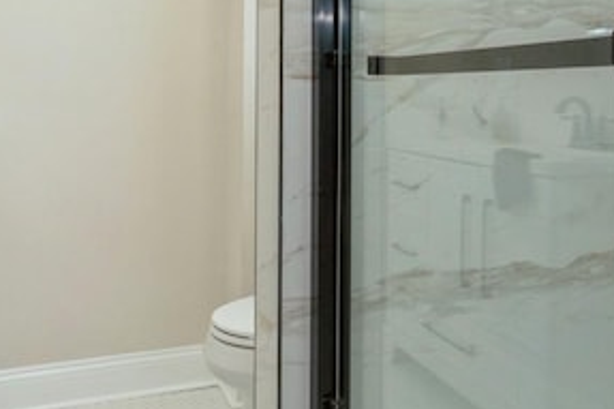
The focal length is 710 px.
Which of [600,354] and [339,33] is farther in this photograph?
[339,33]

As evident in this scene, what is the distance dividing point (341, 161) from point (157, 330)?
1719 millimetres

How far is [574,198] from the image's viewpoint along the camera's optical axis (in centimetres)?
102

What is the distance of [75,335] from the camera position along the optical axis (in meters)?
2.67

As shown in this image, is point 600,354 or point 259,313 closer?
point 600,354

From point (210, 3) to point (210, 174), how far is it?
26.3 inches

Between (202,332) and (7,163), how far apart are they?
969mm

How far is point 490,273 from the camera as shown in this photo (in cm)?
115

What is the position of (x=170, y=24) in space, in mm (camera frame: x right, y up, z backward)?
(-522, 688, -2639)

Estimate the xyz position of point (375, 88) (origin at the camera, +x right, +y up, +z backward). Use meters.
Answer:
(0.12, 0.21, -1.26)

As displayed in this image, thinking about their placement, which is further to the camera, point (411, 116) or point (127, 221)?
point (127, 221)

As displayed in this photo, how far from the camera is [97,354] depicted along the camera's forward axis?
8.89 ft

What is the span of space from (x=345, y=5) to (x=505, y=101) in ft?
1.20

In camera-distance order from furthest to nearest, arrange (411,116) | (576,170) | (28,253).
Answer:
(28,253) → (411,116) → (576,170)

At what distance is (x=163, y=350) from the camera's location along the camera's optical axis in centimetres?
279

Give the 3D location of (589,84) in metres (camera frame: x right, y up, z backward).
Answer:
(0.38, 0.16, -0.94)

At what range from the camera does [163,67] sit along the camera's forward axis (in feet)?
8.73

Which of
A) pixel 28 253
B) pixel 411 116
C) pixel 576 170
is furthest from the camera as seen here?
pixel 28 253

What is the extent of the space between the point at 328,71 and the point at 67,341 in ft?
6.00

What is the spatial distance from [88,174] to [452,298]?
1.79 m

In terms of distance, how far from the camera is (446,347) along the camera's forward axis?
1.22 metres

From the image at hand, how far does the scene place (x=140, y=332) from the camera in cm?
276

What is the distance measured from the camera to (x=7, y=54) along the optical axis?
2.46 metres
